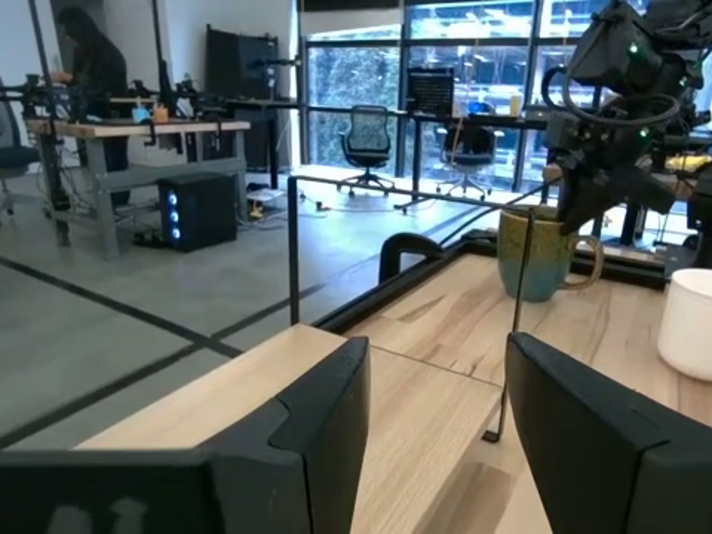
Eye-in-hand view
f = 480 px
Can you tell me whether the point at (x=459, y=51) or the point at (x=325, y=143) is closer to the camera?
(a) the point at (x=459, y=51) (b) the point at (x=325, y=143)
a
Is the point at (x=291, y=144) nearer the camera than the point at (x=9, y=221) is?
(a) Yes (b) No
b
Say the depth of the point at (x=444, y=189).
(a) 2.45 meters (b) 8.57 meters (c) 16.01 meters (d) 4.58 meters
d
